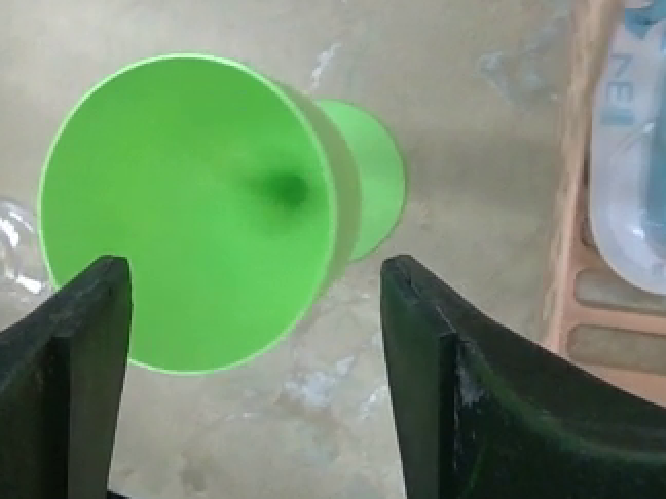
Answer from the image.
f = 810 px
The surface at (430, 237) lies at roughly 35.9 centimeters from the camera.
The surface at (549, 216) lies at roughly 34.5 centimeters from the camera.
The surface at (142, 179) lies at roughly 24.3 centimeters from the camera.
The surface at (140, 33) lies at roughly 37.5 centimeters from the camera.
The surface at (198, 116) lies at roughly 24.1 centimeters from the camera.
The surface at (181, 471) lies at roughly 40.1 centimeters from the camera.
